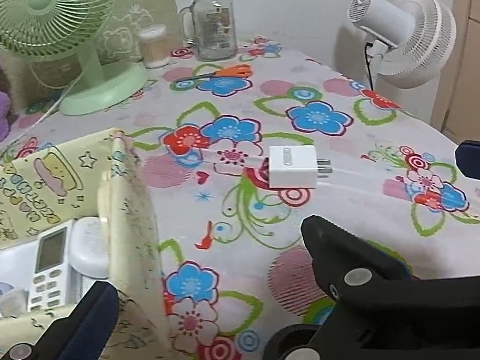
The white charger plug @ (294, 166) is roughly 1.6 in across.
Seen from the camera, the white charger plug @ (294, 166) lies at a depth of 11.5 in.
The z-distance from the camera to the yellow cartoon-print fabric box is 9.2 in.
